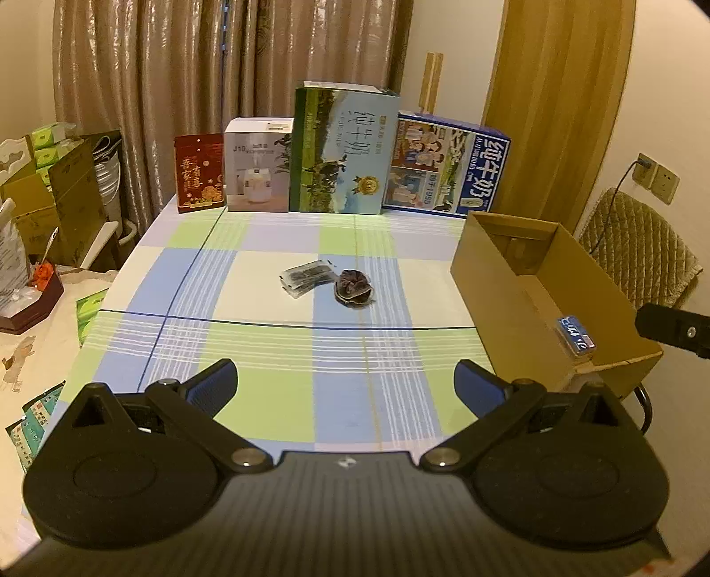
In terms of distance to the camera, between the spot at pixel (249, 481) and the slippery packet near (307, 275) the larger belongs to the slippery packet near (307, 275).
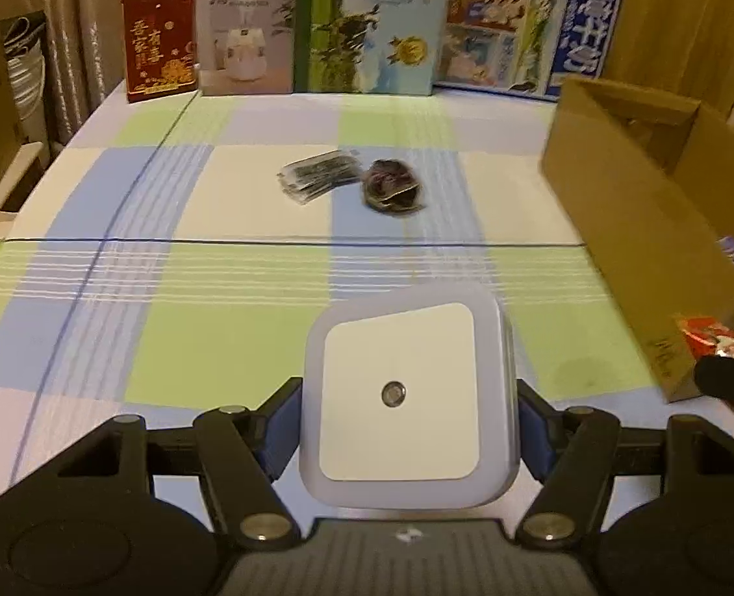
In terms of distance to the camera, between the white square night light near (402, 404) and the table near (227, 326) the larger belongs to the table.
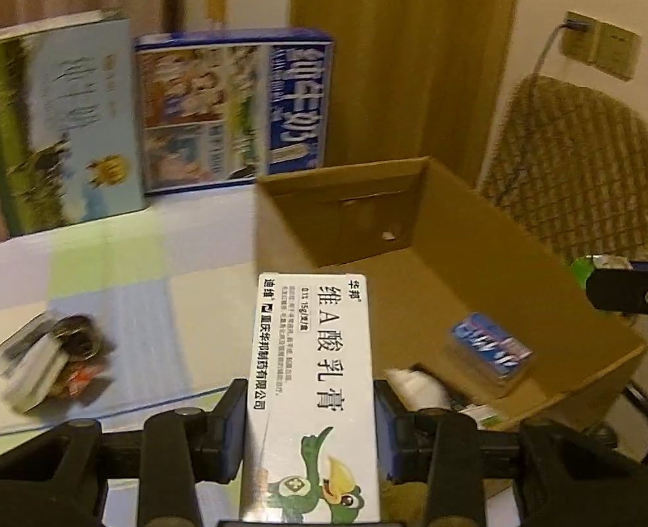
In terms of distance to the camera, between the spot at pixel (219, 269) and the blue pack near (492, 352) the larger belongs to the spot at pixel (219, 269).
